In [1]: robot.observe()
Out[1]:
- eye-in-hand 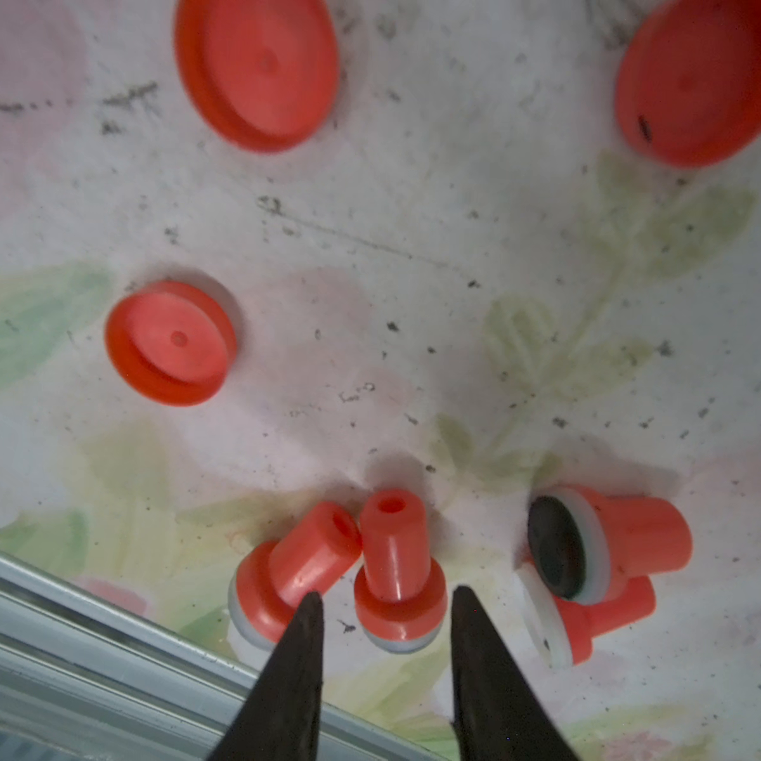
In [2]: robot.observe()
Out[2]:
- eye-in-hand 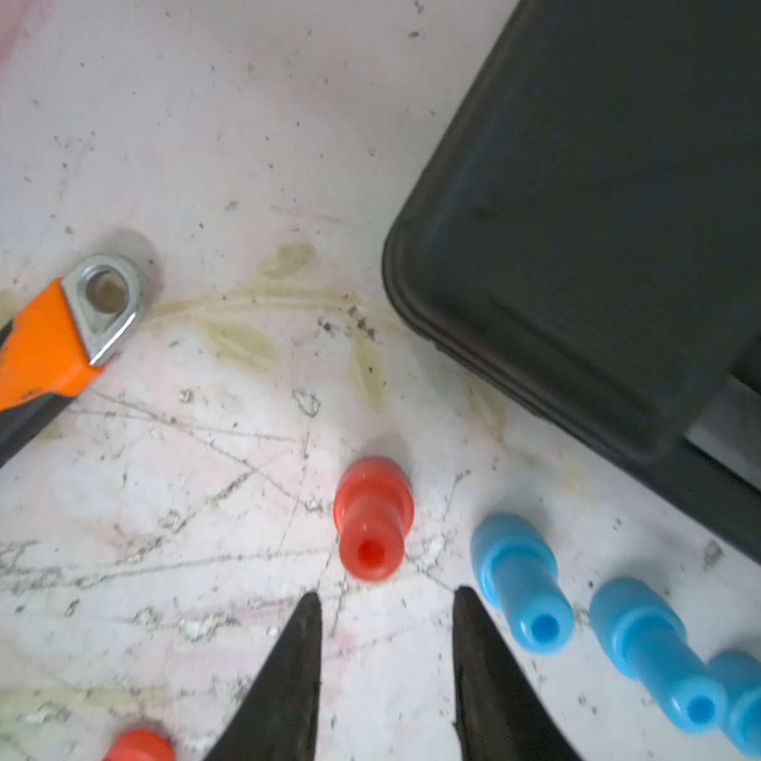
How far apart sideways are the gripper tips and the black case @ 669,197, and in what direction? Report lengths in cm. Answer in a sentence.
Measured sideways from the fingers, the position of the black case @ 669,197 is 5.1 cm right.
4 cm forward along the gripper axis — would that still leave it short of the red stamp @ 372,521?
No.
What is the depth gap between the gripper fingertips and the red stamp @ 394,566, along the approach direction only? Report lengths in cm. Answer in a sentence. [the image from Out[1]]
The forward distance from the fingertips along the tool axis to the red stamp @ 394,566 is 1.4 cm.
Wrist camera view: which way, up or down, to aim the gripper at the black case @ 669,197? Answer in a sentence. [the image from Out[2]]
In the camera picture, the vertical way to aim at the black case @ 669,197 is up.
